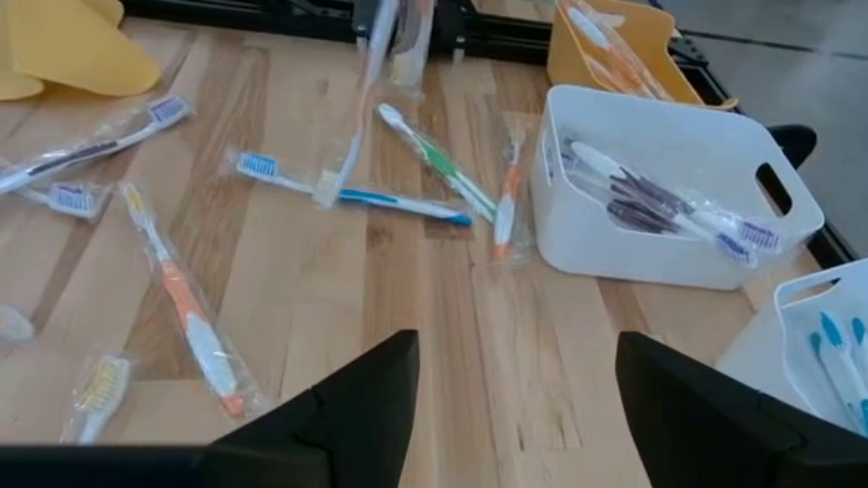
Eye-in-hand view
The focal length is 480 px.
Dragging the blue-and-white toothbrush located at 836,360 to the left in the image: toward the centre or away from the centre?
Options: toward the centre | away from the centre
-> toward the centre
Could the gripper sweep through the whole left half of the photo and hit the blue-and-white toothbrush located at 836,360?
Options: no | yes
-> no
